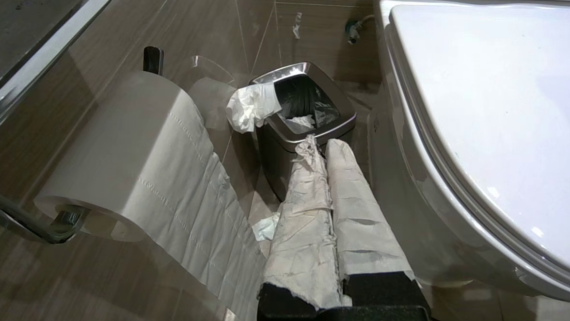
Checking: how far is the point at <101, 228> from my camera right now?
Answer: I'd say 19.8 cm.
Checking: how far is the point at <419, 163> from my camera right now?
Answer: I'd say 43.7 cm.
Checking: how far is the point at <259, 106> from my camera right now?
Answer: I'd say 64.8 cm.
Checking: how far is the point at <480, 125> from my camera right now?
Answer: I'd say 39.9 cm.
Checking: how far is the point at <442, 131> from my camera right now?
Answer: I'd say 39.7 cm.
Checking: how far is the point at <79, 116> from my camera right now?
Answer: I'd say 26.0 cm.
